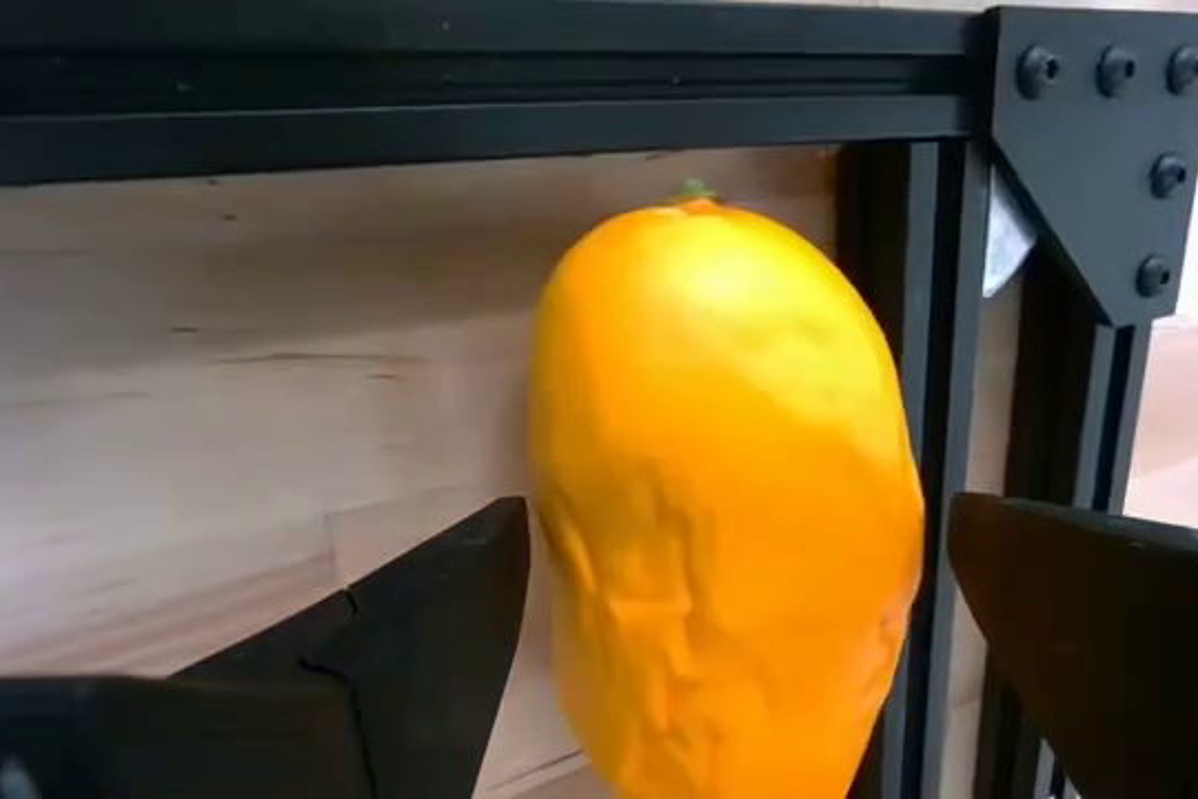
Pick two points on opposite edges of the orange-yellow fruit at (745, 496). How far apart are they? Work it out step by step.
Actual span ≈ 5.5 cm
Endpoints: (540, 519), (917, 477)
Apparent span = √((917 - 540)² + (519 - 477)²) = 379 px
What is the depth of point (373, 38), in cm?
8.6
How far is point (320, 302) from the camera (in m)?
0.110
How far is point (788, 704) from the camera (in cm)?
10.2
